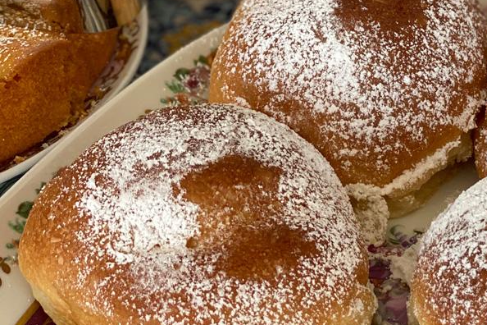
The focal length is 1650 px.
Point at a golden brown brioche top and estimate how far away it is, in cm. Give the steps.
Pixel: (200, 244)
Edges: (33, 214), (364, 270)
Size in the image = sqrt((364 - 33)^2 + (270 - 214)^2) = 336 px
Physical size: about 10.6 cm
Depth = focal length * physical size / size in the image = 1650 * 10.6 / 336 = 52.1 cm
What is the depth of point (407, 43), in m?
0.576
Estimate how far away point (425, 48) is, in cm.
57.8
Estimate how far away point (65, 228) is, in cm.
52.7
